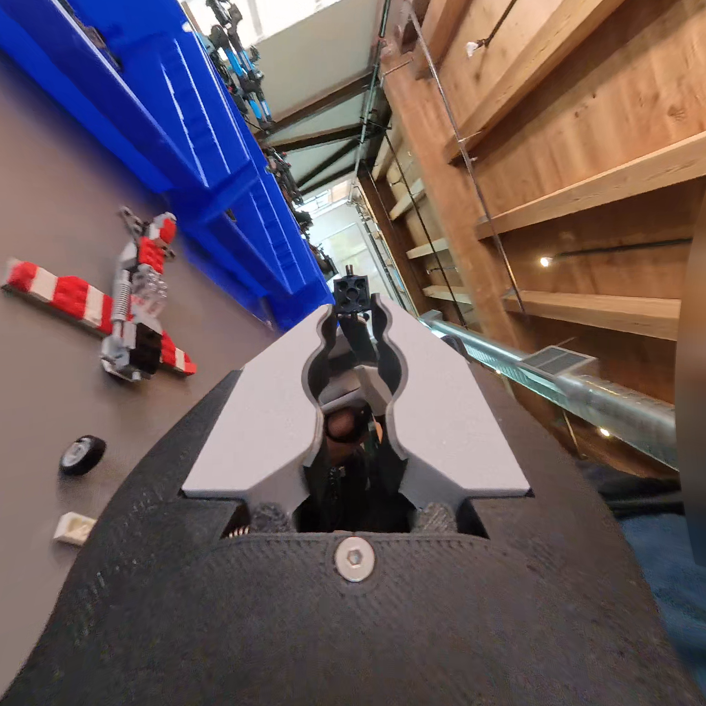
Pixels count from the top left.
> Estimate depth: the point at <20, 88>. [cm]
About 20.2 centimeters.
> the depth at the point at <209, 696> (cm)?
About 4.1 centimeters.
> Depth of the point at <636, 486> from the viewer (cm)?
About 34.2 centimeters.
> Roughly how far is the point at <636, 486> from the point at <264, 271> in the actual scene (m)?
About 0.487 meters.
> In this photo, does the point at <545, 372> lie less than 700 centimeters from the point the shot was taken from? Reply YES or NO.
YES.
